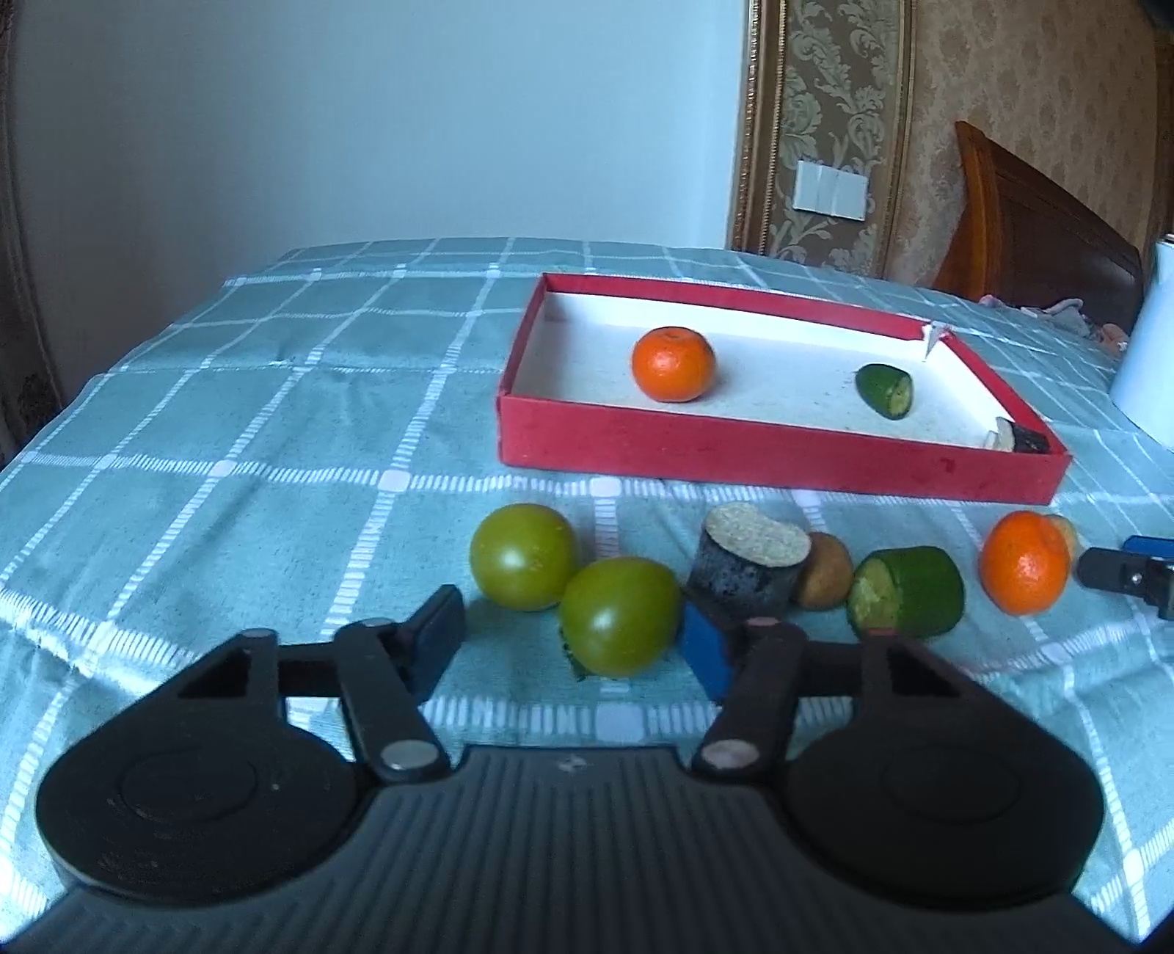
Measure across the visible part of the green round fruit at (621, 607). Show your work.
Actual span ≈ 3.4 cm
Edges: (604, 676), (634, 557)
Span in pixels = √((634 - 604)² + (676 - 557)²) = 123 px
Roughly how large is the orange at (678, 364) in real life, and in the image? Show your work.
Actual span ≈ 4.4 cm
Edges: (631, 364), (715, 364)
Span in pixels = 715 - 631 = 84 px
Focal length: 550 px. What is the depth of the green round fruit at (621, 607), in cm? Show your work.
Depth = focal length × actual span / span in pixels = 550 × 3.4 / 123 = 15.2 cm
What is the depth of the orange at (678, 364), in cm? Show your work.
Depth = focal length × actual span / span in pixels = 550 × 4.4 / 84 = 28.8 cm
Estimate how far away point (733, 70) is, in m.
0.69
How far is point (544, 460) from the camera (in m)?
0.23
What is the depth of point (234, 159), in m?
0.63
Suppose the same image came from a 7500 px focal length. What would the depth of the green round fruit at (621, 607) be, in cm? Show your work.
Depth = focal length × actual span / span in pixels = 7500 × 3.4 / 123 = 207.3 cm
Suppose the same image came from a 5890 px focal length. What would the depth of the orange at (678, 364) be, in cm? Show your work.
Depth = focal length × actual span / span in pixels = 5890 × 4.4 / 84 = 308.5 cm
